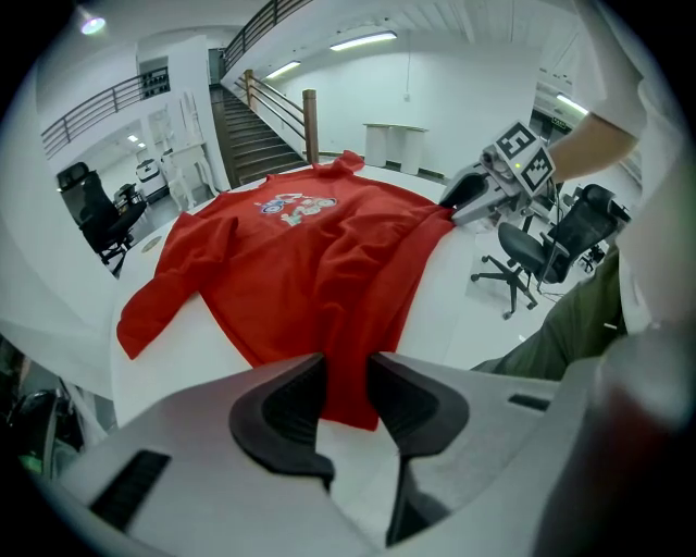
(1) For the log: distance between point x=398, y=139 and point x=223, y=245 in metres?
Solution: 3.403 m
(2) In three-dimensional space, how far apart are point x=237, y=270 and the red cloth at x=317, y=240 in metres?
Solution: 0.095 m
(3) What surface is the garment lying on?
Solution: A white tabletop.
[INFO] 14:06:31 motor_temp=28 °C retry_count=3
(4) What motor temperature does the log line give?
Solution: 28 °C
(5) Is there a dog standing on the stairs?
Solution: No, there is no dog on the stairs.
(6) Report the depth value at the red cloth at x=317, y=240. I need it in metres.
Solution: 0.183 m
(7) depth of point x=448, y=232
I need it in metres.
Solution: 0.237 m
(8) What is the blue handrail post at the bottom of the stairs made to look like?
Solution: The post is brown, like wood.
